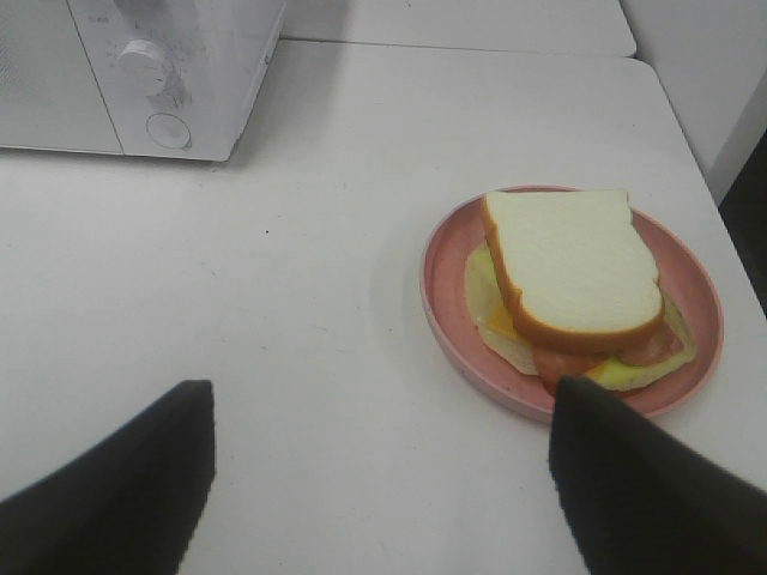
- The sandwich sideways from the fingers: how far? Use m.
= 0.121 right
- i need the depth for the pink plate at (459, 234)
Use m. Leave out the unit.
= 0.471
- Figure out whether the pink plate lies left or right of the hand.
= right
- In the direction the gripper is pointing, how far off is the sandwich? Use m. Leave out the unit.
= 0.245
